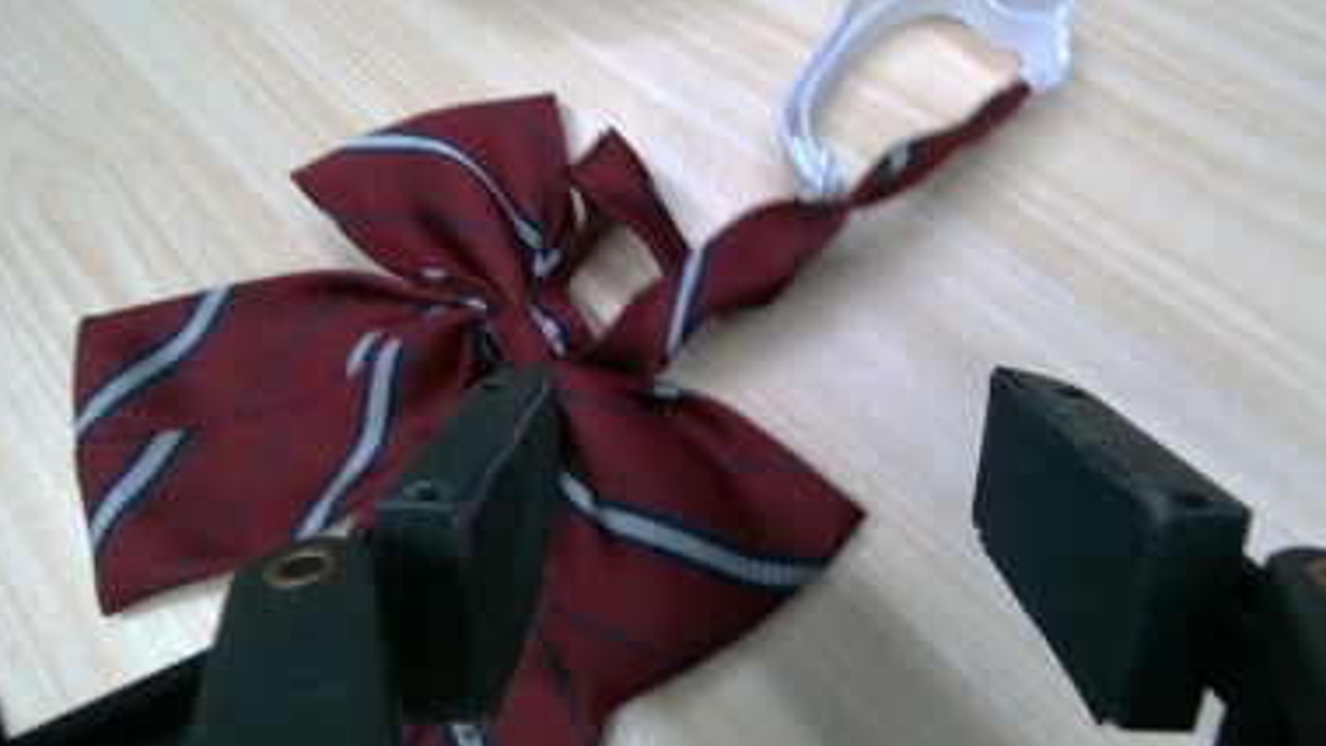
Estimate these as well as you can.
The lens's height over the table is 143 millimetres.
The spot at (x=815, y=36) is 0 millimetres above the table.
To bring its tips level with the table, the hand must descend 36 millimetres.
